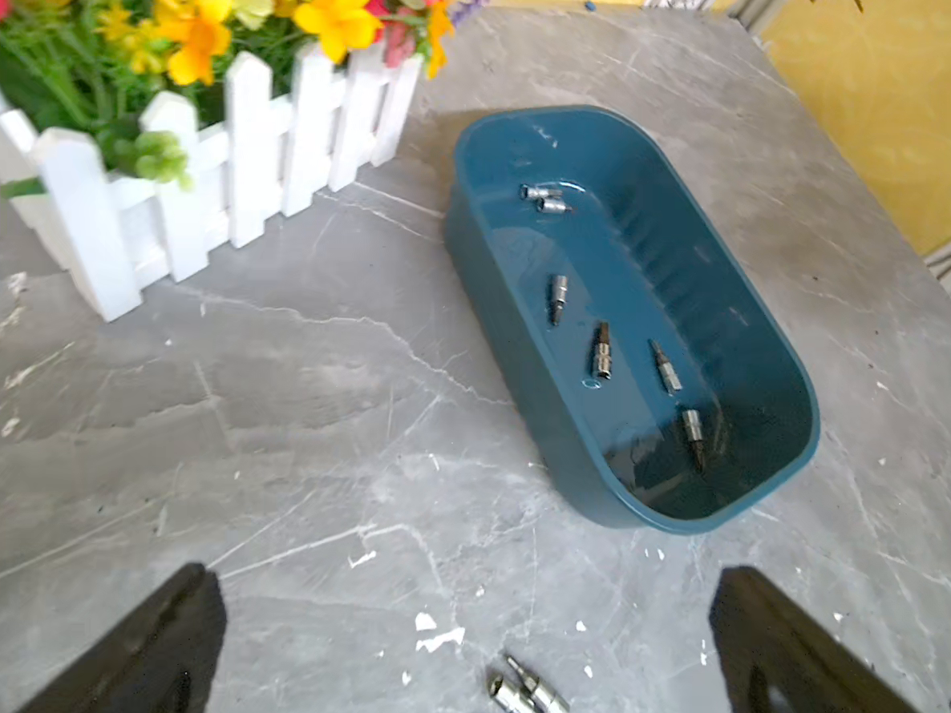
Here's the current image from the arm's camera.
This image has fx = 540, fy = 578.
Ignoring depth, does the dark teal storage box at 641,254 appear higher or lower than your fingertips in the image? Higher.
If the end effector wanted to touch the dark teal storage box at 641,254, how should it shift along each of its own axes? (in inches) right: 5.2, down: 2.6 and forward: 11.8
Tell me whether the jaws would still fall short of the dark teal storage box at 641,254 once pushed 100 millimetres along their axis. Yes.
